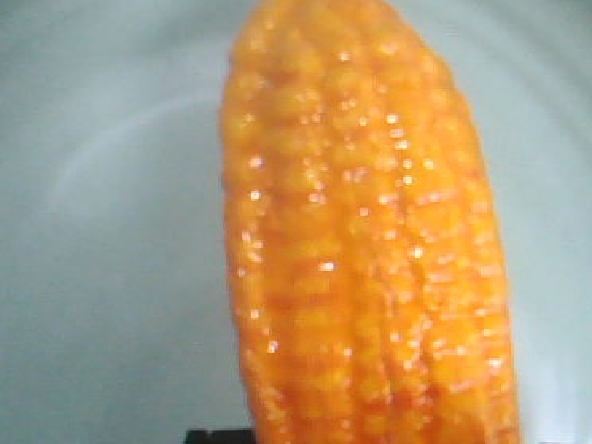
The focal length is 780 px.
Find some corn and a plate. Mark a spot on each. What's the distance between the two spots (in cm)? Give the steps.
Corn: pixel (366, 276), depth ≈ 9.2 cm
Plate: pixel (66, 339), depth ≈ 14.5 cm
Gap in the image plane ≈ 5.9 cm
Depth gap = 14.5 − 9.2 = 5.3 cm
Straight-line distance = √(gap in the image plane² + depth gap²) = √(5.9² + 5.3²) = 7.9 cm
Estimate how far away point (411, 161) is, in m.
0.10
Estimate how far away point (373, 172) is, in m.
0.09
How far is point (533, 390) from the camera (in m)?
0.16
